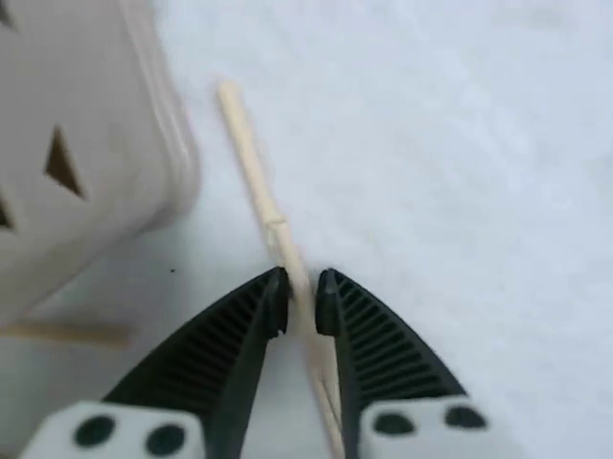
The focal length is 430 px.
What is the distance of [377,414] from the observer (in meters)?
0.078

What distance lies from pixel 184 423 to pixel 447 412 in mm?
47

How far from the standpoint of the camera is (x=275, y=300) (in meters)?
0.123

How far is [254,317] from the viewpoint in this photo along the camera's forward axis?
11.0cm

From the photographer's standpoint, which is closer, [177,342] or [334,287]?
[177,342]

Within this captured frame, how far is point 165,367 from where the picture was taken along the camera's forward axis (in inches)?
3.64

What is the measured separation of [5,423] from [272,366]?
107 millimetres

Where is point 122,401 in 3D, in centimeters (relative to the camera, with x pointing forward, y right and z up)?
(8.3, -3.7, -3.3)

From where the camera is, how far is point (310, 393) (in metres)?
0.158

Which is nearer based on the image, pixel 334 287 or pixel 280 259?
pixel 334 287

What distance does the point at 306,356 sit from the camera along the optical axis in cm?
15.4

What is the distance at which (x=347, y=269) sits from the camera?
152mm

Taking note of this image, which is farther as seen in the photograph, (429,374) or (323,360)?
(323,360)

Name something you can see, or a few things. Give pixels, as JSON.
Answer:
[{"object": "basket", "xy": [87, 142]}, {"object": "chopstick", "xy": [250, 162]}]

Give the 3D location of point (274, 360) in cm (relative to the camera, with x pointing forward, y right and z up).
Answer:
(15.5, -1.5, -4.7)

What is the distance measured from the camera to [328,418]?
0.161 meters

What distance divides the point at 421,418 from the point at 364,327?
0.033 meters
